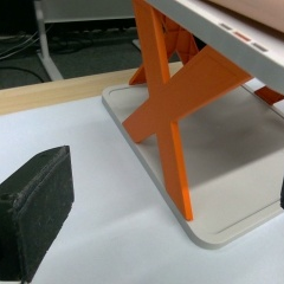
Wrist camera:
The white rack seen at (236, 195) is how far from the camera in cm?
The white rack seen at (236, 195) has a depth from the camera of 26.3 cm.
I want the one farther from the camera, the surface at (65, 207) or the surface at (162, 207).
From the camera's viewpoint, the farther of the surface at (65, 207) and the surface at (162, 207) is the surface at (162, 207).
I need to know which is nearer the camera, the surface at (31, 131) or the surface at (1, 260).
Between the surface at (31, 131) and the surface at (1, 260), the one more in the foreground is the surface at (1, 260).
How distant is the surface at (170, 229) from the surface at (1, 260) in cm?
distance from the surface at (1, 260) to the surface at (170, 229) is roughly 19.2 cm
